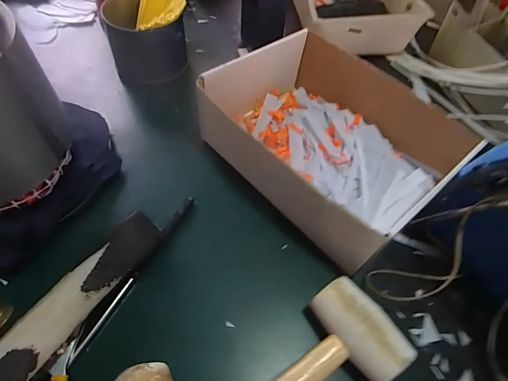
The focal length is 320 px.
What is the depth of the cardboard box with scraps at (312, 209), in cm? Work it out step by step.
Opposite edges: (203, 73), (385, 244)
True size ≈ 27.3 cm
Size in pixels = √((385 - 203)² + (244 - 73)²) = 250 px
Distance = focal length × true size / size in pixels = 320 × 27.3 / 250 = 34.9 cm
